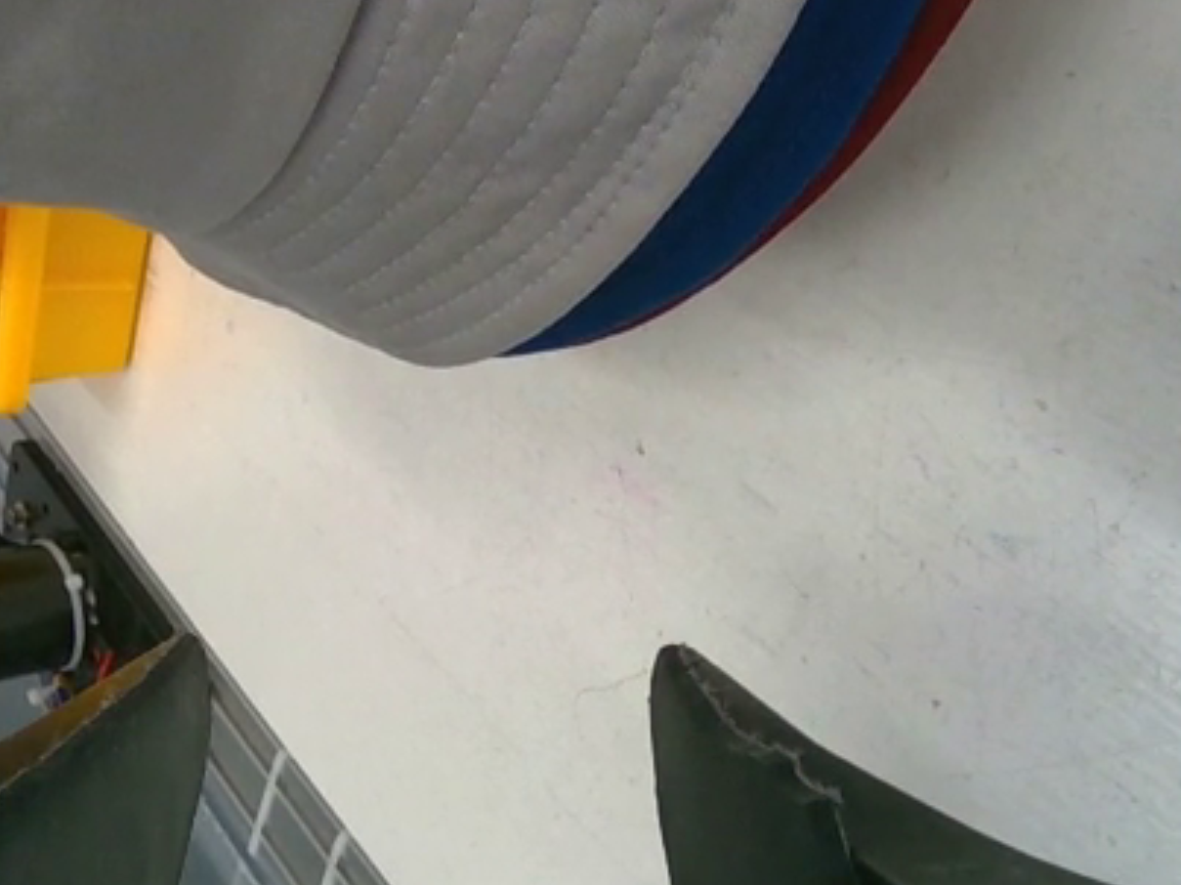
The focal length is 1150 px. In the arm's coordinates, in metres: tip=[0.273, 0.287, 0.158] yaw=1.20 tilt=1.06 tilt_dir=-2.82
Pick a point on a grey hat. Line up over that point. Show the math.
Grey hat: pixel (405, 71)
Spot straight below the gripper: (944, 558)
Gap right in the image ≈ -0.006 m
Gap up in the image ≈ 0.076 m
Image right, in the arm's axes = (cos(yaw), sin(yaw)) = (cos(1.20), sin(1.20)) = (0.362, 0.932)
Image up, in the arm's axes = (-sin(yaw), cos(yaw)) = (-0.932, 0.362)
Move = gap right × image right + gap up × image up = -0.006 × (0.362, 0.932) + 0.076 × (-0.932, 0.362) = (-0.073, 0.022) m
New position = tip + move = (0.273, 0.287) + (-0.073, 0.022) = (0.200, 0.309) m
Distance to move = √((-0.073)² + 0.022²) = 0.076 m
Lined up already (within 0.02 m)? 0.076 ≥ 0.02, so no
